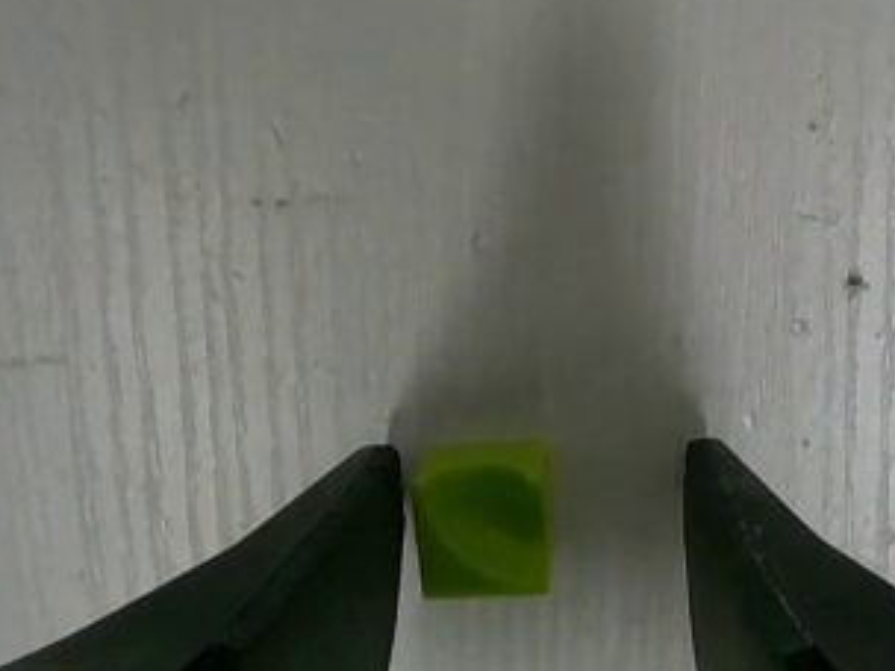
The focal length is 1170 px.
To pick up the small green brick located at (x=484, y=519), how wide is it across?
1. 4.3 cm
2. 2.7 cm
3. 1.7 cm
3
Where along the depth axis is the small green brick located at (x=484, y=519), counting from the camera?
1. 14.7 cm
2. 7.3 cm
1
